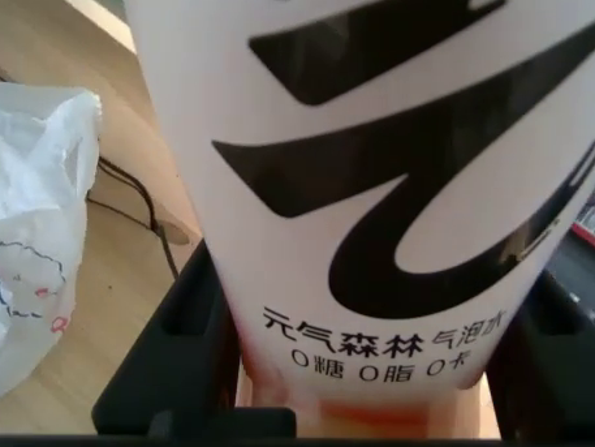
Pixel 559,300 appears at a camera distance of 8.4 centimeters.
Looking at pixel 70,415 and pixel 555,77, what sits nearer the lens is pixel 555,77.
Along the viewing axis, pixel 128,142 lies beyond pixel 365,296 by 51.3 centimeters.
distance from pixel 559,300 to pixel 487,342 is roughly 2.2 centimeters
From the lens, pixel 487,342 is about 7.5 centimeters away.
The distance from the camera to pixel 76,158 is 36.4 centimeters.
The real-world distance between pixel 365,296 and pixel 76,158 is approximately 36.5 centimeters.
